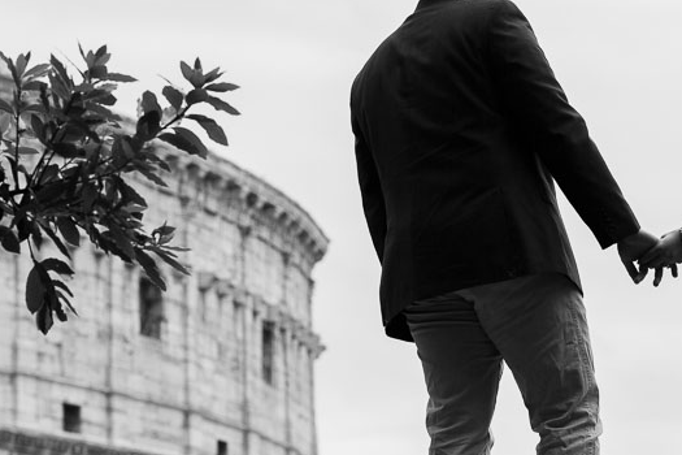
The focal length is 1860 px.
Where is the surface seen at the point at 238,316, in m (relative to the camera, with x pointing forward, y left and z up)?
(47.43, 2.62, -2.27)

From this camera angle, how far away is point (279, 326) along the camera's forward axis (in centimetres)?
4975

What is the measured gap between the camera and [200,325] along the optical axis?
4567cm

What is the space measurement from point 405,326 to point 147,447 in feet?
122

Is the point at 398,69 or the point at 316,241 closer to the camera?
the point at 398,69

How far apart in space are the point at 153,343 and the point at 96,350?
214cm

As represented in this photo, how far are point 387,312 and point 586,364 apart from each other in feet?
2.18

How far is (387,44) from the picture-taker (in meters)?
5.96

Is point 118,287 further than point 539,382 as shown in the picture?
Yes

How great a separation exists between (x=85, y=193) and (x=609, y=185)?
1785mm

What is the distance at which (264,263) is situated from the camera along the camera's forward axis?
49.1m

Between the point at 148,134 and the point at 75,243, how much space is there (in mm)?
317

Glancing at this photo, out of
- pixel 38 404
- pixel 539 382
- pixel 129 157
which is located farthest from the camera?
pixel 38 404

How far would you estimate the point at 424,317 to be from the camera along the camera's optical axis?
18.7 feet

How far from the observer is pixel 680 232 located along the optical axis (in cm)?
584

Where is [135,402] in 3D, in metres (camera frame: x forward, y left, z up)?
(42.61, 4.71, -4.01)

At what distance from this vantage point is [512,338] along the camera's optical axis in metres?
5.50

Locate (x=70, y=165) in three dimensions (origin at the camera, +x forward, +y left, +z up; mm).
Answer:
(4674, 679, 155)

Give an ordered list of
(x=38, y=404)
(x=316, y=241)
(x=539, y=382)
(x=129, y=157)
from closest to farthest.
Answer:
(x=129, y=157), (x=539, y=382), (x=38, y=404), (x=316, y=241)

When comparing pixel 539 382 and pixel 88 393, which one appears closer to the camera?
pixel 539 382

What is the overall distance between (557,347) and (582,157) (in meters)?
0.56

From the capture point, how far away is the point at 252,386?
1866 inches

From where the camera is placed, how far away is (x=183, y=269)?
4964mm
